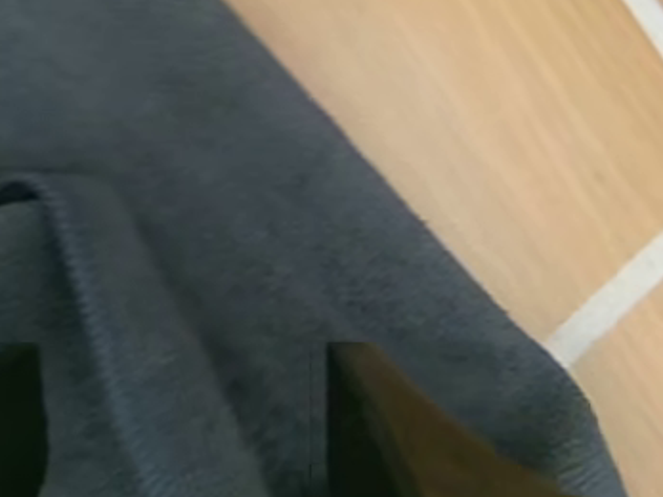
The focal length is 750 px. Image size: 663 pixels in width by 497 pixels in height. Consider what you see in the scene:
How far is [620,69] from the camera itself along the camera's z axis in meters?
0.254

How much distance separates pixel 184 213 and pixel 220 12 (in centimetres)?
5.9

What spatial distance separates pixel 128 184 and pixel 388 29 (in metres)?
0.093

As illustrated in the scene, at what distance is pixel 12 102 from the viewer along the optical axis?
18.7 centimetres

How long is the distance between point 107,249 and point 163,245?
0.065ft

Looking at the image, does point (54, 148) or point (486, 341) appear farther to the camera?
point (486, 341)

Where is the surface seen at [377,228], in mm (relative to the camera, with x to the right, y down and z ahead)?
(13, -6, 221)

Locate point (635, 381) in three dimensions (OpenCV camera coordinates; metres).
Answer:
(0.096, 0.041, 0.249)

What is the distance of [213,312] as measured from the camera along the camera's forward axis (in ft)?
0.668

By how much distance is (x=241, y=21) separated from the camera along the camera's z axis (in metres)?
0.210

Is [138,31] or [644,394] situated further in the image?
[644,394]

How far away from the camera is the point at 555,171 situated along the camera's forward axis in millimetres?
243

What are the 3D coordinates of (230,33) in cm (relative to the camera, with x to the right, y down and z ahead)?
(-2.9, -6.2, 20.8)

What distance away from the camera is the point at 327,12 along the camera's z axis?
0.220m

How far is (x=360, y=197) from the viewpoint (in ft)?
0.721

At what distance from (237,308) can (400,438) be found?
0.126m

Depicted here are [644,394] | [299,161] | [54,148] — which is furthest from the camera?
[644,394]

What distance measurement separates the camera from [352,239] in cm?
21.9

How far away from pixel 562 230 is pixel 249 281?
10.3cm

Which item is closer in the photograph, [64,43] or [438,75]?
[64,43]

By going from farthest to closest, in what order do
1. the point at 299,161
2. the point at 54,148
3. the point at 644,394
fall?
1. the point at 644,394
2. the point at 299,161
3. the point at 54,148

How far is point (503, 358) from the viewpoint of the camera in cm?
23.2

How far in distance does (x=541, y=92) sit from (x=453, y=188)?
4.6 centimetres
